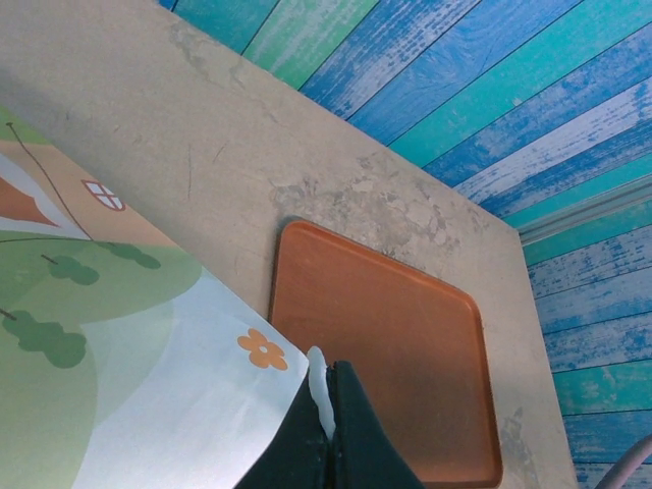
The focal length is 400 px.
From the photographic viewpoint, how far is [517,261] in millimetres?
833

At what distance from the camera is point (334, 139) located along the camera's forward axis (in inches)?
22.47

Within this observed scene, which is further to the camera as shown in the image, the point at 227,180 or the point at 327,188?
the point at 327,188

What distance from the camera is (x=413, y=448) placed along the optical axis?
0.450 meters

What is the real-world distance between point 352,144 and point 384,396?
35.6 cm

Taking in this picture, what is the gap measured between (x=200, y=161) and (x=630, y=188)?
81.7 centimetres

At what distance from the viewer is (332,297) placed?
455 mm

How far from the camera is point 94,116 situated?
0.352m

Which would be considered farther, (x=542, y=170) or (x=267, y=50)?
(x=542, y=170)

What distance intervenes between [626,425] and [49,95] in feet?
3.105

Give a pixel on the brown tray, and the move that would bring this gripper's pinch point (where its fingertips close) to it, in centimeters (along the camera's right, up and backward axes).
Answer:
(392,357), offset (7.8, -10.3, -38.6)

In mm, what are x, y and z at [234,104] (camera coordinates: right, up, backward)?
(-110, 166, -469)

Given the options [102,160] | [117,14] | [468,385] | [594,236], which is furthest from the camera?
[594,236]

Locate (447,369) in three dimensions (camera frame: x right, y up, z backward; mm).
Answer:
(164, -170, -542)

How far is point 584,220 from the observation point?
2.750ft

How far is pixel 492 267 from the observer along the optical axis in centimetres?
74.9

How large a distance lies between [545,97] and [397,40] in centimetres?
25.8

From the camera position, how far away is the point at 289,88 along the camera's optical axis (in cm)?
54.6
